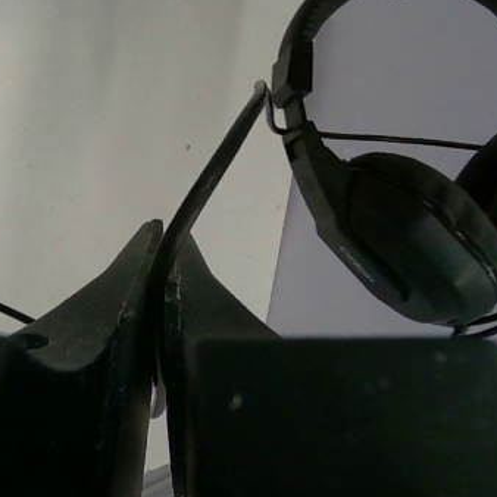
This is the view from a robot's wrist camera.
**Question:** Suppose the planner mirrors the frame horizontally. Which side, left or right, holds the headphones?
**Answer:** left

**Question:** Pushing the earcup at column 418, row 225 rightward: does that bring it nearer the image centre?
**Answer:** no

**Question:** To push the headphones aside, should the gripper travel along the left or right part of the frame?
**Answer:** right

